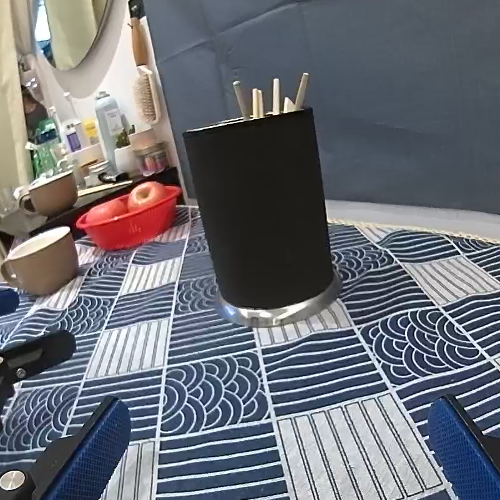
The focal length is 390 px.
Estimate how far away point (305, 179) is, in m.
0.279
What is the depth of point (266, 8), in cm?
46.1
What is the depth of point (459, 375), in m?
0.222
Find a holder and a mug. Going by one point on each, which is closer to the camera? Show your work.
Holder: pixel (269, 246), depth ≈ 28.9 cm
Mug: pixel (41, 265), depth ≈ 43.1 cm
Compare the depths: 28.9 < 43.1
Closer: holder
